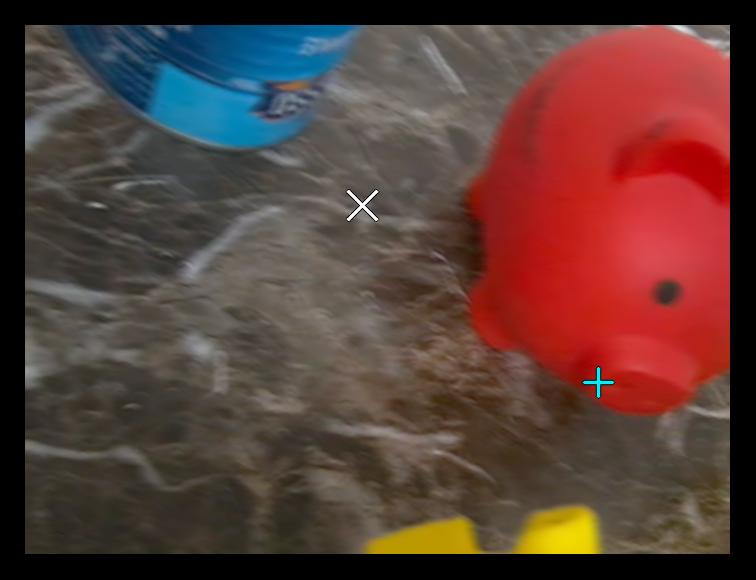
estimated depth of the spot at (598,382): 8.8 inches
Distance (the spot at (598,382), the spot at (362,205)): 4.1 inches
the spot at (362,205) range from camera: 10.9 inches
